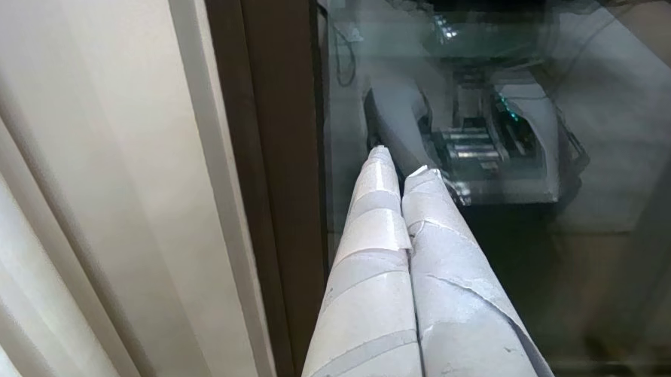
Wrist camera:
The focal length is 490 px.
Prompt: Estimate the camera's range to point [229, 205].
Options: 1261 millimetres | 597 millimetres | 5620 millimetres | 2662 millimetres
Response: 597 millimetres

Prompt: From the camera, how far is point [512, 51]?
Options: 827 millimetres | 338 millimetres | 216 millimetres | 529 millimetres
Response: 529 millimetres

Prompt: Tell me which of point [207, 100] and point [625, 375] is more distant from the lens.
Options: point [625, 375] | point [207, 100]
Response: point [625, 375]

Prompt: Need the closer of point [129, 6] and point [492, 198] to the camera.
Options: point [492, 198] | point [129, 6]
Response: point [129, 6]

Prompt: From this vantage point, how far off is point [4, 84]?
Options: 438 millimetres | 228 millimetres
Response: 438 millimetres

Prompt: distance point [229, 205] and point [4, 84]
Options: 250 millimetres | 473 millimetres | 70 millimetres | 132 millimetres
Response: 250 millimetres

